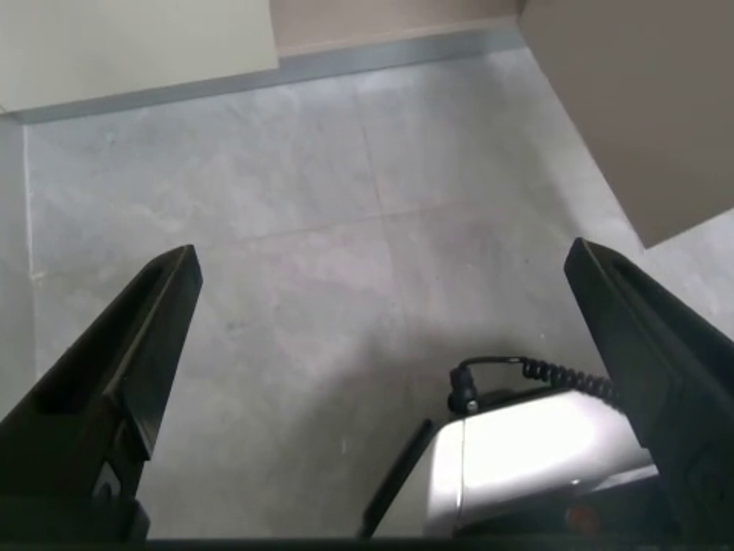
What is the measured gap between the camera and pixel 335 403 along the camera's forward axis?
0.720 m

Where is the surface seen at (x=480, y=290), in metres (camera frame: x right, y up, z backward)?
(0.177, -0.023, -0.785)

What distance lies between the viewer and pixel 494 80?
88.4 centimetres

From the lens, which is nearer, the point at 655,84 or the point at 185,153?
the point at 655,84

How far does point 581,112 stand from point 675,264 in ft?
1.004

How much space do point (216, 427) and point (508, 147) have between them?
64.4cm

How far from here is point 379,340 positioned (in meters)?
0.750

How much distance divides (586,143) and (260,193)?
49.1cm

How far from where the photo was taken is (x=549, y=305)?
78.7 centimetres

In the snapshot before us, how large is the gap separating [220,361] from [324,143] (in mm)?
388

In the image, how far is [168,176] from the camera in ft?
2.580

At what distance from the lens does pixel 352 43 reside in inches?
29.92

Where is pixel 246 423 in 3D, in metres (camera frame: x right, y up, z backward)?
(-0.172, -0.211, -0.704)

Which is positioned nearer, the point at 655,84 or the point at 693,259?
the point at 655,84

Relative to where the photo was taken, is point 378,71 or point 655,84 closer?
point 655,84

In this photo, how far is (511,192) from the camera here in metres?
0.834

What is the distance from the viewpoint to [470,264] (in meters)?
0.795

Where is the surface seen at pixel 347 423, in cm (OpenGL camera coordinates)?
(-2.8, -21.2, -71.3)

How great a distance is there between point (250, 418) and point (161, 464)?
0.135 metres

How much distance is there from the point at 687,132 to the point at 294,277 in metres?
0.535

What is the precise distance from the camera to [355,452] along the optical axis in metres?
0.703
